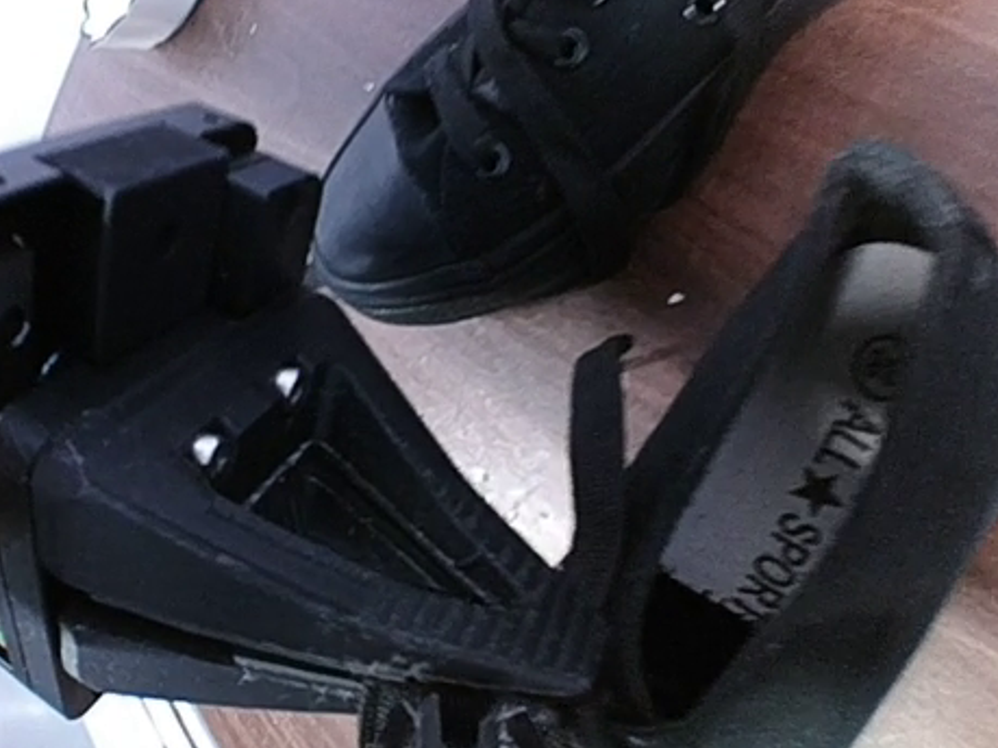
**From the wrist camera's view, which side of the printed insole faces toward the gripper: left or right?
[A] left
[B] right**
[A] left

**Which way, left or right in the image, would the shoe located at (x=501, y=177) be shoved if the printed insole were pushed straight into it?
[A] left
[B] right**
[A] left

